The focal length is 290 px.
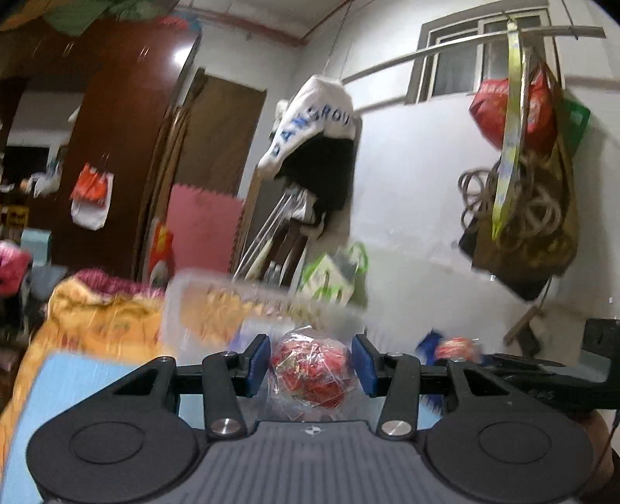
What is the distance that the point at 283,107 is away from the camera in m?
1.50

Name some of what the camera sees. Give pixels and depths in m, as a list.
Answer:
- pink foam mat [202, 229]: 2.579 m
- red wrapped ball [312, 375]: 0.127 m
- white wall [407, 216]: 1.072 m
- blue worktop [78, 372]: 0.250 m

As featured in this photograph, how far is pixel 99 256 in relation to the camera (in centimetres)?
183.3

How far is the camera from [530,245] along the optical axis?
0.45m

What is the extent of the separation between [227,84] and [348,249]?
2308mm

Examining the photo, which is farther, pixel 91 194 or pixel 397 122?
pixel 91 194

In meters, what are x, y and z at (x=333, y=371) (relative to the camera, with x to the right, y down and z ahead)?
(0.011, 0.044, 0.127)

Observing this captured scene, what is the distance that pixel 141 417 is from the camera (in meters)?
0.06

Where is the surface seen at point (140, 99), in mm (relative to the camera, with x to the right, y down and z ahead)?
(-1325, -1374, 1645)

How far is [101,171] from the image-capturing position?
1684 millimetres

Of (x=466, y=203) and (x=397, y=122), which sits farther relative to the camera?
(x=397, y=122)

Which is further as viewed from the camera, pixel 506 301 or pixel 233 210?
pixel 233 210

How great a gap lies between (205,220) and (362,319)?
2.47m

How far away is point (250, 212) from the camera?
2.79m

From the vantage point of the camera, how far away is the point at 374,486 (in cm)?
4.3

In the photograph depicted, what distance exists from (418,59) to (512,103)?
3.201ft

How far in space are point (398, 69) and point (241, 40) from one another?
2.13 meters

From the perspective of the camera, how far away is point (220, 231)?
2673 mm
